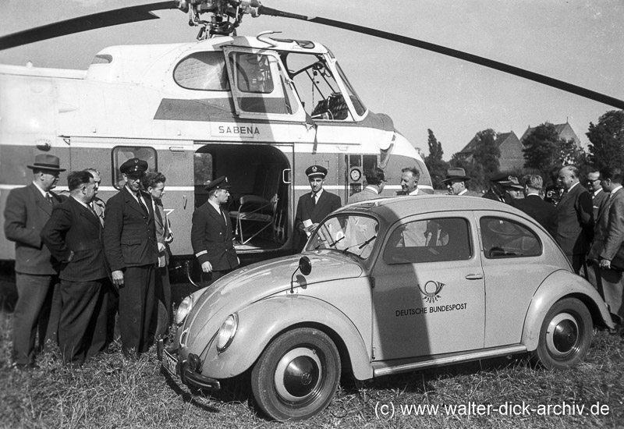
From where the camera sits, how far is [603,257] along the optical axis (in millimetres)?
5754

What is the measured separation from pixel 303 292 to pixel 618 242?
399cm

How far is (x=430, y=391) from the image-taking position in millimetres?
4234

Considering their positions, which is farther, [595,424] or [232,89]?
[232,89]

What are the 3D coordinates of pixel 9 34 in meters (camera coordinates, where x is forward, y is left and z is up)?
(3.12, 1.90, 1.13)

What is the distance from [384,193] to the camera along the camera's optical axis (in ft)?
25.8

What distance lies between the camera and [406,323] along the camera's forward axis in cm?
415

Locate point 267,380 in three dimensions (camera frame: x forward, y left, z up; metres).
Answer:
(3.66, 0.33, -1.23)

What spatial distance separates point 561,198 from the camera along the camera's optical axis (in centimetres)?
655

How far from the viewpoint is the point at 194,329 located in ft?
13.2

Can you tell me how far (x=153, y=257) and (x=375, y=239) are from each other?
242 centimetres

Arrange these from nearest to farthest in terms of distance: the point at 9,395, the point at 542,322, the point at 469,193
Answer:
the point at 9,395, the point at 542,322, the point at 469,193

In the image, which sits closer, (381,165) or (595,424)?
(595,424)

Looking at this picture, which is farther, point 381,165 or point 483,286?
point 381,165

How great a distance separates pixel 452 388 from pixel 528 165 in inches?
1644

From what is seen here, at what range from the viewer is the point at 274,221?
7.99 m

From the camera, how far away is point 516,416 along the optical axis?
12.8 feet

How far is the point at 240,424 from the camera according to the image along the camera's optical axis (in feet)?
12.1

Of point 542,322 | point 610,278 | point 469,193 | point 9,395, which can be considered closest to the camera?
point 9,395

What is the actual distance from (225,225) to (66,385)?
2441 mm

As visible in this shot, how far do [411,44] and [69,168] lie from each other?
4454mm

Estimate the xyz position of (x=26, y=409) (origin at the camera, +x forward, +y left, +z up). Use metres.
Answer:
(3.32, 1.91, -1.31)

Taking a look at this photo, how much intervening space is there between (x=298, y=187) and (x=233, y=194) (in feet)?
6.65
